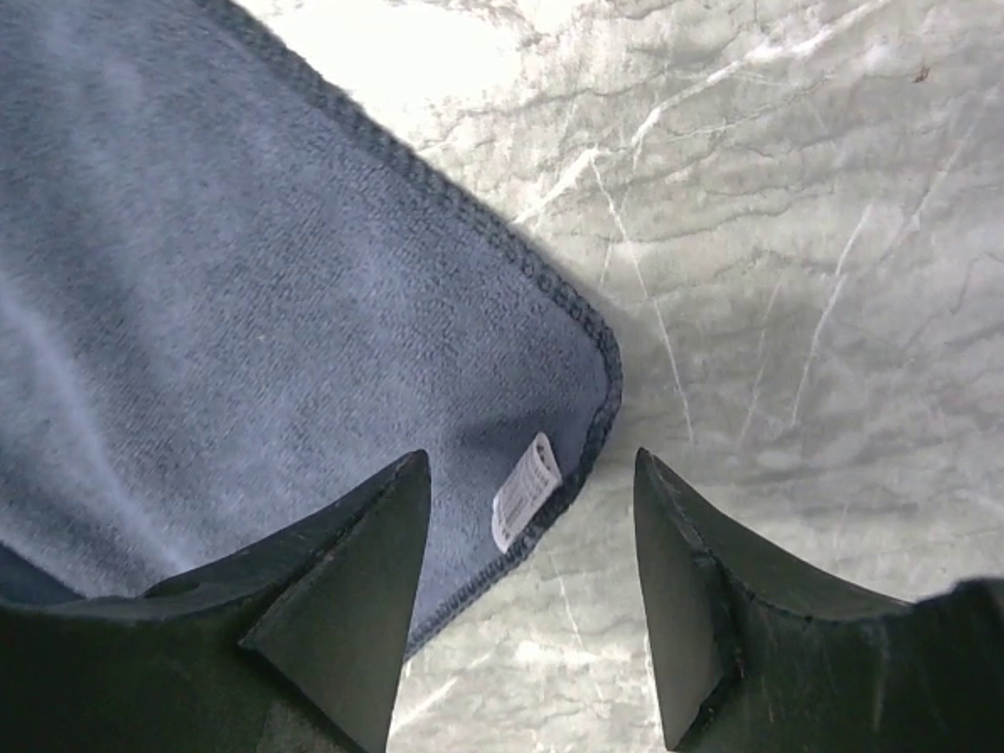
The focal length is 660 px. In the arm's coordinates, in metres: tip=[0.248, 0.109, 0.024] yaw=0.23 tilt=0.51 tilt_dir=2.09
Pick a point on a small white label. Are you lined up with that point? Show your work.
Small white label: at (533, 480)
Where the gripper would land: (536, 451)
Error right in the picture ≈ 0.001 m
Error up in the picture ≈ -0.006 m
Picture right, in the arm's axes = (cos(yaw), sin(yaw)) = (cos(0.23), sin(0.23)) = (0.974, 0.228)
Picture up, in the arm's axes = (-sin(yaw), cos(yaw)) = (-0.228, 0.974)
Move = error right × picture right + error up × picture up = 0.001 × (0.974, 0.228) + (-0.006) × (-0.228, 0.974) = (0.002, -0.006) m
New position = tip + move = (0.248, 0.109) + (0.002, -0.006) = (0.250, 0.103) m
Distance to move = √(0.002² + (-0.006)²) = 0.006 m
Lined up (within 0.02 m)? 0.006 < 0.02, so yes
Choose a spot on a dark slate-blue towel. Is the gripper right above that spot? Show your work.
Dark slate-blue towel: at (256, 307)
Where the gripper would land: (536, 451)
Error right in the picture ≈ -0.069 m
Error up in the picture ≈ 0.031 m
Picture right, in the arm's axes = (cos(yaw), sin(yaw)) = (cos(0.23), sin(0.23)) = (0.974, 0.228)
Picture up, in the arm's axes = (-sin(yaw), cos(yaw)) = (-0.228, 0.974)
Move = error right × picture right + error up × picture up = -0.069 × (0.974, 0.228) + 0.031 × (-0.228, 0.974) = (-0.074, 0.014) m
New position = tip + move = (0.248, 0.109) + (-0.074, 0.014) = (0.174, 0.123) m
Distance to move = √((-0.074)² + 0.014²) = 0.075 m
Lined up (within 0.02 m)? 0.075 ≥ 0.02, so no
